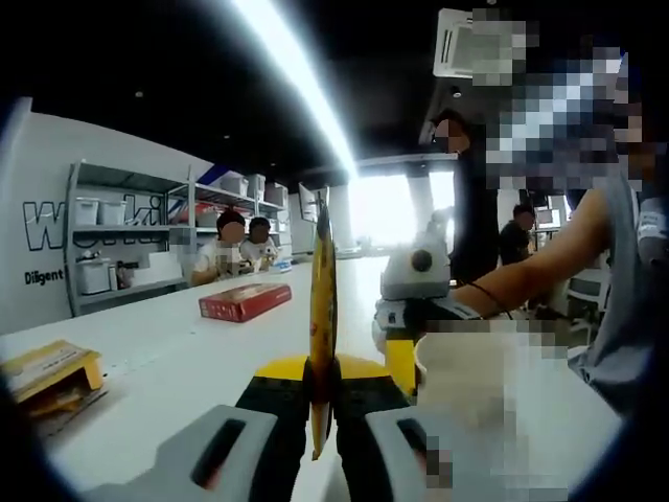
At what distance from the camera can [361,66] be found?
187.5 cm

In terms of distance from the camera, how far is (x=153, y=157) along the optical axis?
2.123 m

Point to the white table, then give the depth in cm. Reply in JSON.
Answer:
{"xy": [167, 366], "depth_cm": 23.7}

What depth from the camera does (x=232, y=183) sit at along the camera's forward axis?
354.6 centimetres

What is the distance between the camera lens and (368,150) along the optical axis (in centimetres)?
446.9

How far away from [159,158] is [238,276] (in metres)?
2.516

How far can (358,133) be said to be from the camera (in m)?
3.701

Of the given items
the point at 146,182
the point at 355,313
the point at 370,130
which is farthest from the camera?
the point at 370,130

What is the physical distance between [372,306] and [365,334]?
0.522ft

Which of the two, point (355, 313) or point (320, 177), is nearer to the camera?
point (355, 313)

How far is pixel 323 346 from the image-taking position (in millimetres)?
96

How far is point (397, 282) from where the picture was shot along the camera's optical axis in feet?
0.716

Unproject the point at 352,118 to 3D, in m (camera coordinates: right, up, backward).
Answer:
(0.378, 2.255, -3.172)

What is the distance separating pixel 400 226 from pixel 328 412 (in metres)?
5.015

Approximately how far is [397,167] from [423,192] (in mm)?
870

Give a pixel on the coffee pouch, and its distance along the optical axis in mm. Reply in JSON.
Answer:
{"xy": [322, 314], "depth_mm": 96}

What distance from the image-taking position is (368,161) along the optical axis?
4.715 meters

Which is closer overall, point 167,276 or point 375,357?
point 375,357

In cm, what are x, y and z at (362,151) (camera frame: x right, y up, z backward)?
(71.5, 229.9, -451.8)
